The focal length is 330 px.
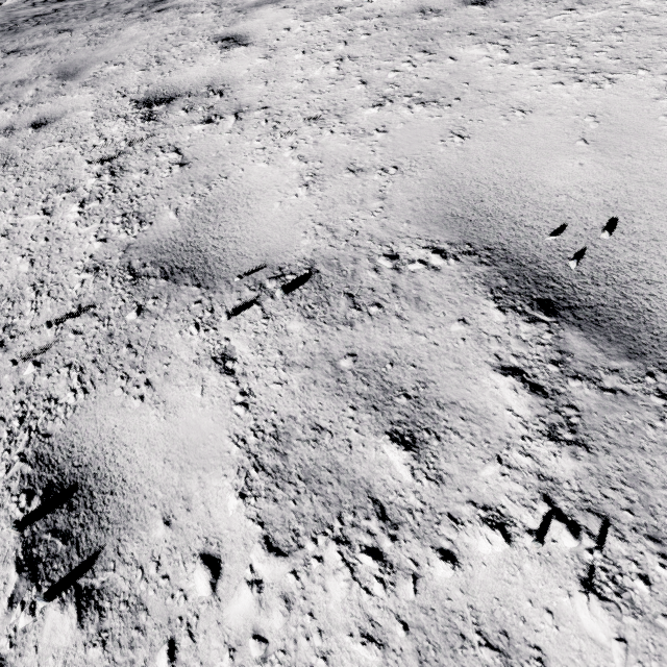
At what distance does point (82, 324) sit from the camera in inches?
65.8

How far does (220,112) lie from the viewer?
2.56m

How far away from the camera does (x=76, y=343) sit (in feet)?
5.29

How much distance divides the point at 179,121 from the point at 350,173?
1.73m

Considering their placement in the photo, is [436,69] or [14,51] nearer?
[436,69]

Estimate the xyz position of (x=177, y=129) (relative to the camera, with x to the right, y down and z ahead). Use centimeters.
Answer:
(-120, -157, 257)

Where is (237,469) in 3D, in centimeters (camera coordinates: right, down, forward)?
(-33, 47, 115)

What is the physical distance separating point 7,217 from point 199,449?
2.54 m

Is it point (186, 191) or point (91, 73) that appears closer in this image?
point (186, 191)

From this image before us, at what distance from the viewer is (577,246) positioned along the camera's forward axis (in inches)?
51.8

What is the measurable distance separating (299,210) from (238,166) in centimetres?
68

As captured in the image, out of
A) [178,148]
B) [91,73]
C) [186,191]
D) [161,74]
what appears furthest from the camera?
[91,73]

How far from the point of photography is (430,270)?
1.39m

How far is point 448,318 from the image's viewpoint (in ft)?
4.14

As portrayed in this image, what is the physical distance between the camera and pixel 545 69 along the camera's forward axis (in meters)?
1.98

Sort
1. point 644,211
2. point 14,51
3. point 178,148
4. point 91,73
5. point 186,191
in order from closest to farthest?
point 644,211 < point 186,191 < point 178,148 < point 91,73 < point 14,51

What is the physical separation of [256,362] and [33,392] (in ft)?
3.47

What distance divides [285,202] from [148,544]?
1622 millimetres

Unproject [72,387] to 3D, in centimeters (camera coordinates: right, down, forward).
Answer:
(-115, 24, 147)

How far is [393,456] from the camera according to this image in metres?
1.06

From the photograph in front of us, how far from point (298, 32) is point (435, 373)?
11.5 ft

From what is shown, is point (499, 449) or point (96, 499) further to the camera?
point (96, 499)

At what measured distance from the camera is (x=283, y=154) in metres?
2.07
